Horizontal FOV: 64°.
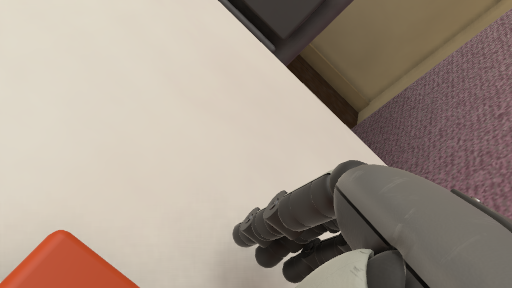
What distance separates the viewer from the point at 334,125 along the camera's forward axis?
1.209 ft

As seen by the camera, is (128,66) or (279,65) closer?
(128,66)

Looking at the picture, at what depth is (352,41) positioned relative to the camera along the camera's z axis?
8.152ft

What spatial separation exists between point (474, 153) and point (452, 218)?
0.914 metres

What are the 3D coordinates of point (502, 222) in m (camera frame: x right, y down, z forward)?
(0.043, 0.014, 0.072)

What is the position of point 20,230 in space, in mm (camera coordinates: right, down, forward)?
(-82, 30, 144)

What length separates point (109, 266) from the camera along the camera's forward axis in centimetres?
11.9

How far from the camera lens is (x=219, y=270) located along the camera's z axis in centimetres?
19.1

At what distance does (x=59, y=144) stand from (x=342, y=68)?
2.537 m

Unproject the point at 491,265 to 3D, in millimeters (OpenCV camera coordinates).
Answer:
(35, 18, 60)

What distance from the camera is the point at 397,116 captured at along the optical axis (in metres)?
1.339

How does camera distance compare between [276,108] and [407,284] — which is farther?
[276,108]

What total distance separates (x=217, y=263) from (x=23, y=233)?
0.084 meters

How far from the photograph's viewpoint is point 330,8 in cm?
73.5

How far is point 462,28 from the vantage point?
2.285 meters

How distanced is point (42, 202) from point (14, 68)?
2.61 inches

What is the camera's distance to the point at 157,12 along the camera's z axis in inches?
11.15

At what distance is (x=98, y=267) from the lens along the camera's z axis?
116 millimetres

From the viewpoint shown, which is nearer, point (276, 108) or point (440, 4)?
point (276, 108)

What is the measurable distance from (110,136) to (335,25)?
2440 millimetres

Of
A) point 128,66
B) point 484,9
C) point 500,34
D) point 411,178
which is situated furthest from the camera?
point 484,9

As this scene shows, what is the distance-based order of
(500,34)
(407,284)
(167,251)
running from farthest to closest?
(500,34) → (167,251) → (407,284)

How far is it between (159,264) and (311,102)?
23.0 centimetres
